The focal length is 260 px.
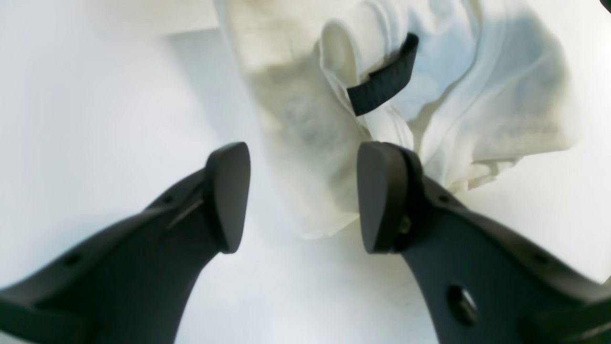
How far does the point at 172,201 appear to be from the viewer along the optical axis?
79 millimetres

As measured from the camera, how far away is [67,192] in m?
0.18

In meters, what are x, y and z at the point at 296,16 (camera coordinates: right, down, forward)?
(-0.011, -0.117, 0.190)

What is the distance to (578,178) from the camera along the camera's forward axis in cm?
25.4

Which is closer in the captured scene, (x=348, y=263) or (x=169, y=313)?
(x=169, y=313)

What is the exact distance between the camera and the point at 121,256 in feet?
0.19

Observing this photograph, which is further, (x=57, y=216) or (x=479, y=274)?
(x=57, y=216)

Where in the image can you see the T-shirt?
(334, 118)

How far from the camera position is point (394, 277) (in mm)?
220

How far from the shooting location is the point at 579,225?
25.3cm

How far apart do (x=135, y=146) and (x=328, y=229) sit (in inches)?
6.04

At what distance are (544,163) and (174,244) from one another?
317 mm

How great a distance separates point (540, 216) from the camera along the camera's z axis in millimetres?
244

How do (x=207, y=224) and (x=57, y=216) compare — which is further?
(x=57, y=216)

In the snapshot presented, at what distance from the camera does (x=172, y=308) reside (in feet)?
0.24

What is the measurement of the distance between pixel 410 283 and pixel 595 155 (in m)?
0.24

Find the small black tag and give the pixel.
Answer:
[382,80]

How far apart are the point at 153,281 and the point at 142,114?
0.16 metres

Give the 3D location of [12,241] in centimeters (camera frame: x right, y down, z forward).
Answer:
(-20.5, 4.6, 17.3)
